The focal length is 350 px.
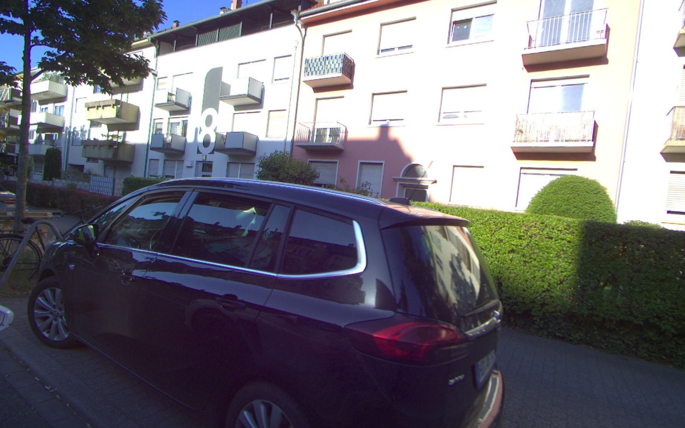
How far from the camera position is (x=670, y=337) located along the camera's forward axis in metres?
4.49

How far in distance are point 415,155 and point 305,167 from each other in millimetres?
4610

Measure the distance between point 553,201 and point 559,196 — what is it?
20 cm

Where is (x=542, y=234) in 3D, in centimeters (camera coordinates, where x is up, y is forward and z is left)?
(-16, 505, -285)

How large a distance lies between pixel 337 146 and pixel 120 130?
20.7 m

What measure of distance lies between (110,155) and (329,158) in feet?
58.1

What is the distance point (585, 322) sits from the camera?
500 centimetres

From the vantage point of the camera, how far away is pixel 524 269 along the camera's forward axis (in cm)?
511

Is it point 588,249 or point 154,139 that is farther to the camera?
point 154,139

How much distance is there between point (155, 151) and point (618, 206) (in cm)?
2443

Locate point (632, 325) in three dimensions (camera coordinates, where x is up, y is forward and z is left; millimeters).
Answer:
(-1331, 4778, -3906)

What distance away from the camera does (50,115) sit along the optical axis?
31.3 metres

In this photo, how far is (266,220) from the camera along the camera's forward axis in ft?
6.54

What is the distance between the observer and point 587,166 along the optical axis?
37.0ft

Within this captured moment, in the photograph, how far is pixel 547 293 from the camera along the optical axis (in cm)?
514

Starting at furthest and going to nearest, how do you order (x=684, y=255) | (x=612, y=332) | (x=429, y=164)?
(x=429, y=164) > (x=612, y=332) > (x=684, y=255)

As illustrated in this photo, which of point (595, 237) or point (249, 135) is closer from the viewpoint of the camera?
point (595, 237)

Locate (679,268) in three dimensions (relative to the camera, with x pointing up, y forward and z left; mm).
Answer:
(-557, 4542, -4330)

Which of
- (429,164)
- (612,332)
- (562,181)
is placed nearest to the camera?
(612,332)

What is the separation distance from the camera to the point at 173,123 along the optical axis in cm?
2375

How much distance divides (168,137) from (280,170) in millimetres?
13749

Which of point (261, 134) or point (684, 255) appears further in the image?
point (261, 134)

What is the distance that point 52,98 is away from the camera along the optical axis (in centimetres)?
3292
